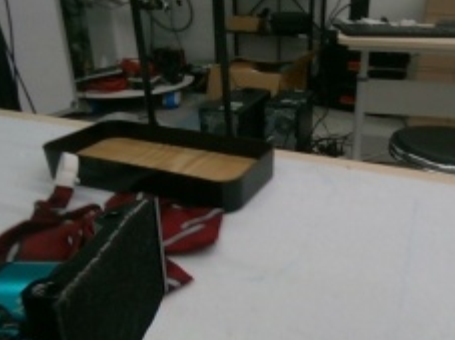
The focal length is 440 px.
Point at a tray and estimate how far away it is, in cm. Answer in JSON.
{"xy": [183, 151], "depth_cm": 44.2}
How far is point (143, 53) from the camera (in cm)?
42.1
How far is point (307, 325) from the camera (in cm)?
24.2
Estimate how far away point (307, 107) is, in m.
1.934
